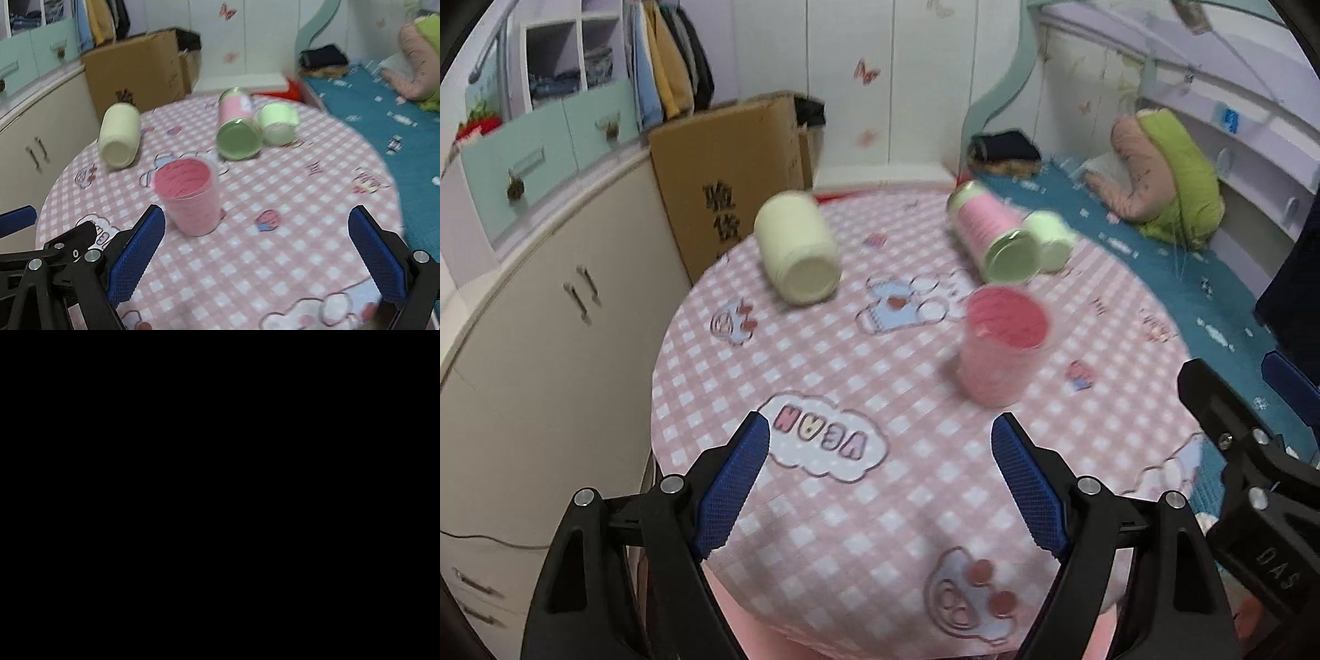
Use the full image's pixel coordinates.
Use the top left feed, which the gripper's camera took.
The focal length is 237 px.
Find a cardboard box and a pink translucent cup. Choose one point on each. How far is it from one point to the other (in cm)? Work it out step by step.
Cardboard box: at (137, 69), depth ≈ 96.2 cm
Pink translucent cup: at (190, 196), depth ≈ 20.5 cm
Gap across the image ≈ 62.6 cm
Depth gap = 96.2 - 20.5 = 75.7 cm
Total distance = √(gap across the image² + depth gap²) = √(62.6² + 75.7²) = 98.2 cm
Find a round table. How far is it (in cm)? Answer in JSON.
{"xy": [316, 199], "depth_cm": 27.8}
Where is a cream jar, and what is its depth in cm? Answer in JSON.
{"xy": [119, 135], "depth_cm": 31.8}
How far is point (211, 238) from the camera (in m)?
0.238
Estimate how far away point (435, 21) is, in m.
1.017
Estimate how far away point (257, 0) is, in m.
1.441
